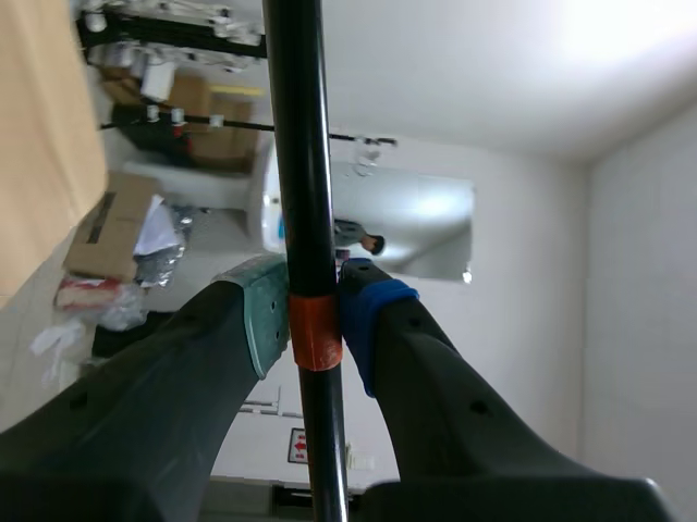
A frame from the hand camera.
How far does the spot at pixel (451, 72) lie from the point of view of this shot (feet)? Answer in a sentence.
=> The camera sees the spot at pixel (451, 72) at a depth of 6.0 ft.
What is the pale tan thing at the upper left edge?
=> A smooth, tan surface with a rounded corner
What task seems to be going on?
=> Gripping a black pole
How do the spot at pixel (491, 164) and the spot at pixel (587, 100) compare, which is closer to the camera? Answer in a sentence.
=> Between the spot at pixel (491, 164) and the spot at pixel (587, 100), the one closer to the camera is the spot at pixel (587, 100).
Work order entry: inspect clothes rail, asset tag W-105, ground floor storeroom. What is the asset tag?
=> The asset tag is W-105.
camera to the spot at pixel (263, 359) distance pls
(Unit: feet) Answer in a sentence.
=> From where the picture was taken, the spot at pixel (263, 359) is about 0.3 ft away.
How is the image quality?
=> The picture is somewhat soft and blurry in the background, with a bright glare at the upper right.
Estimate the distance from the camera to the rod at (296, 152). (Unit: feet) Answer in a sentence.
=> The range from the camera to the rod at (296, 152) is 0.3 ft.
